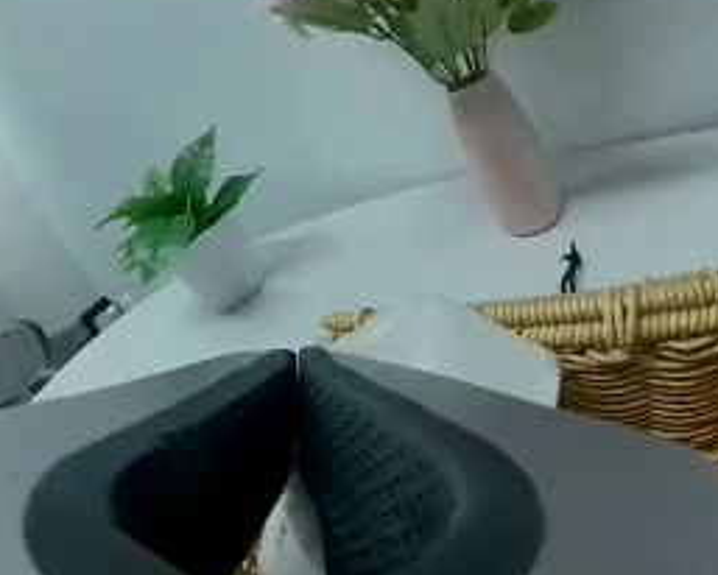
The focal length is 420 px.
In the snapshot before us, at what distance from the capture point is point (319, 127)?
50.2cm

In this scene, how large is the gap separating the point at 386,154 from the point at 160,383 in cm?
43.9

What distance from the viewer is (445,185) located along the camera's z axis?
1.551 ft

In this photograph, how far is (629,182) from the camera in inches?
12.43

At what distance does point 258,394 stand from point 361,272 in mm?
335

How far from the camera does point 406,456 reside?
0.272ft

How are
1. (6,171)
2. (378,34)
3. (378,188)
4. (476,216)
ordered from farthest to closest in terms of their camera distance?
(6,171) → (378,188) → (476,216) → (378,34)

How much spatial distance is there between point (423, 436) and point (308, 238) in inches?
19.17

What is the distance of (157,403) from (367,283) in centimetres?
33.6

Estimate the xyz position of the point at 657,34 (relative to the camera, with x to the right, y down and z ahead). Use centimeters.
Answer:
(24.6, -17.6, 26.3)

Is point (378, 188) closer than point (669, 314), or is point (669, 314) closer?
point (669, 314)

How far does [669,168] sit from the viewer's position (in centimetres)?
29.9

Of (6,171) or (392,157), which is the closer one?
(392,157)

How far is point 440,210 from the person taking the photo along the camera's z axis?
442mm

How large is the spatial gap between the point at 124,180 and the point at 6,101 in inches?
33.62

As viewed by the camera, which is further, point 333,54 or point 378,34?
point 333,54

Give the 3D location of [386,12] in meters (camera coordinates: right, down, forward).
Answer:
(0.023, -0.174, 0.234)

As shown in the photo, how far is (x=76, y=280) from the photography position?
2.394 metres

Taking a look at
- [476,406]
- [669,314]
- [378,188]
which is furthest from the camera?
[378,188]

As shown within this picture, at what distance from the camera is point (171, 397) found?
89 millimetres

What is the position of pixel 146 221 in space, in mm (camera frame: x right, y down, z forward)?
(-218, -58, 401)

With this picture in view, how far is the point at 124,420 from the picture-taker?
7.6 centimetres

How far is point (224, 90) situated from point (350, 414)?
561 mm
